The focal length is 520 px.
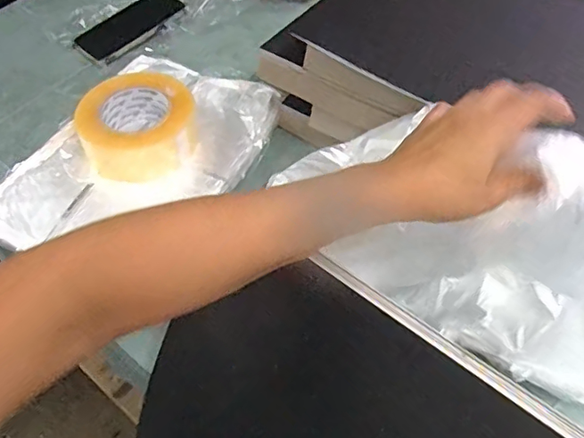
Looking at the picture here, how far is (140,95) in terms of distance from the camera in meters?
0.606

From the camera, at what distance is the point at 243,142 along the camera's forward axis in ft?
2.003

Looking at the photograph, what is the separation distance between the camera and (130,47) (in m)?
0.747

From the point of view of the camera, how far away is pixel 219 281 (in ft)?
0.998

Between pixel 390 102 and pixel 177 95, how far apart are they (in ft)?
0.757

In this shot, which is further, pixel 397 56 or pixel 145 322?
pixel 397 56

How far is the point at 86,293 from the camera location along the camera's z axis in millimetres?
262

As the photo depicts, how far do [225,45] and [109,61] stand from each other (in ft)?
0.572

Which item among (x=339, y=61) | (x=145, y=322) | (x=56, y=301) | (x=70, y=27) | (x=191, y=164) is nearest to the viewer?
(x=56, y=301)

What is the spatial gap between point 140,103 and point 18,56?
26.7cm

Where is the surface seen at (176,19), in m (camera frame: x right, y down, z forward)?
(-0.175, -0.305, 0.764)

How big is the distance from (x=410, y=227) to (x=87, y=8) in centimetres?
63.8

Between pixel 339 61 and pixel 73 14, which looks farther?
pixel 73 14

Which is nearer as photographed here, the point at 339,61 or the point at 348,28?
the point at 339,61

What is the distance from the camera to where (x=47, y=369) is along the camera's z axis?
0.841 feet

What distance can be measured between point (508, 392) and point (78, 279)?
23.9 centimetres

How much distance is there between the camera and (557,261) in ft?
1.318

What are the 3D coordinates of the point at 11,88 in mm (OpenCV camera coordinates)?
(-401, -186, 691)

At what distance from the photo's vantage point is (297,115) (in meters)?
0.632

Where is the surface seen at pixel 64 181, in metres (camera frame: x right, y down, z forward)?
(-0.261, -0.043, 0.571)

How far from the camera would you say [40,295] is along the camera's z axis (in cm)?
24.9

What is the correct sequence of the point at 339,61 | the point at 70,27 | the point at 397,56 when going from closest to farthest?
the point at 339,61, the point at 397,56, the point at 70,27

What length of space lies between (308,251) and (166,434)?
231mm
